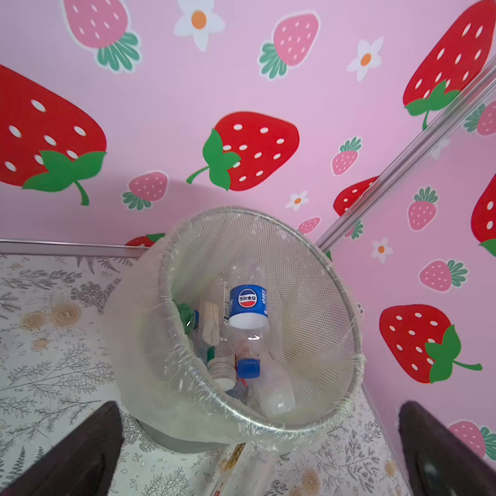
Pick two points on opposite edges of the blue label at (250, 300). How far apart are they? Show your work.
True span ~ 5.4 cm
Endpoints: (230, 300), (266, 300)
Apparent span = 266 - 230 = 36 px
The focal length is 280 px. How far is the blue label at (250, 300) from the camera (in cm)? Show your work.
Depth = focal length * true span / apparent span = 280 * 5.4 / 36 = 42.0 cm
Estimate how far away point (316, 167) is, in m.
0.636
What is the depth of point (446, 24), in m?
0.469
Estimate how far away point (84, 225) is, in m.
0.534
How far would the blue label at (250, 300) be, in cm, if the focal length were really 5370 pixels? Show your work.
Depth = focal length * true span / apparent span = 5370 * 5.4 / 36 = 805.5 cm
